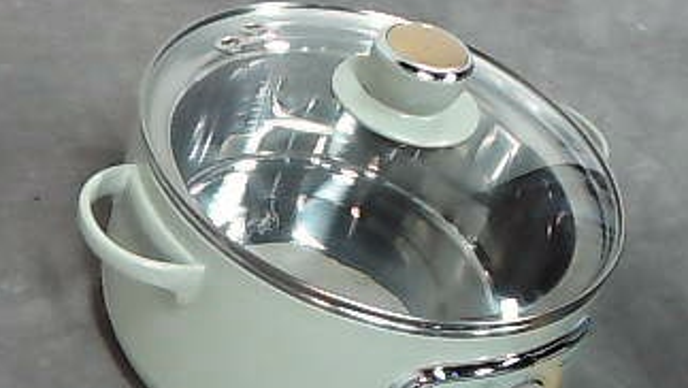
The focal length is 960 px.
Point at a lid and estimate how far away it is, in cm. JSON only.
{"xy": [416, 216], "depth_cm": 57.3}
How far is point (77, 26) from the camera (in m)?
0.732
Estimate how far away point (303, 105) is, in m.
0.535
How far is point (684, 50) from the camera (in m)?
0.908
